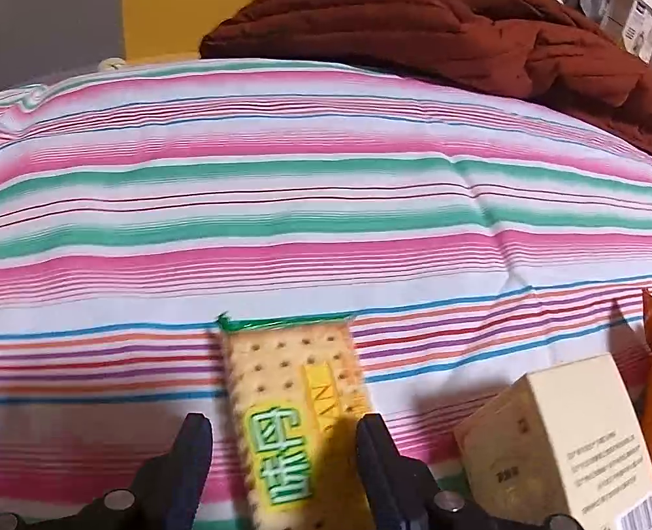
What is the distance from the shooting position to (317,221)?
7.81 inches

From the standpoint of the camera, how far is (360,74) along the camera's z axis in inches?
12.21

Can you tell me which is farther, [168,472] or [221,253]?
[221,253]

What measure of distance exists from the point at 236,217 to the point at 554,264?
182mm

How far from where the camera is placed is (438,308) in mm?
176

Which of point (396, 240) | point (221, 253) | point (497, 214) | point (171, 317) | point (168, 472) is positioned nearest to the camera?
point (168, 472)

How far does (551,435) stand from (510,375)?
0.224ft

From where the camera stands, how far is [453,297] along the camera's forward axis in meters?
0.18

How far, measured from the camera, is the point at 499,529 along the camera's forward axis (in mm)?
67

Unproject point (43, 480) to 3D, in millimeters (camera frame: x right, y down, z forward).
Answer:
(-100, 74, 101)

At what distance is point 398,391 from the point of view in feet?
0.49

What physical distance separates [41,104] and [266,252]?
0.24 m

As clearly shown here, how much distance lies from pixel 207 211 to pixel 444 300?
0.399 feet

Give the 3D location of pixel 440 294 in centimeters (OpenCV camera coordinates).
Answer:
(5.4, 1.3, 18.2)

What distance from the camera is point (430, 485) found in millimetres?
79

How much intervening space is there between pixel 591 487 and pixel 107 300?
0.631 feet

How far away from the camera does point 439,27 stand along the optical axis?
0.28 meters

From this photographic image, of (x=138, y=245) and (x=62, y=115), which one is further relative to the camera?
(x=62, y=115)

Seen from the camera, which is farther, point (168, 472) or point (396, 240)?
point (396, 240)

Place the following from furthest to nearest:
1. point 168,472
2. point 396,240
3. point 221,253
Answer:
1. point 396,240
2. point 221,253
3. point 168,472

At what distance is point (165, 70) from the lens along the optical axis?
281 mm

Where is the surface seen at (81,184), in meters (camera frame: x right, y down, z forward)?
(-0.133, -0.049, 0.191)

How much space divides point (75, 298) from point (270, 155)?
0.13 metres
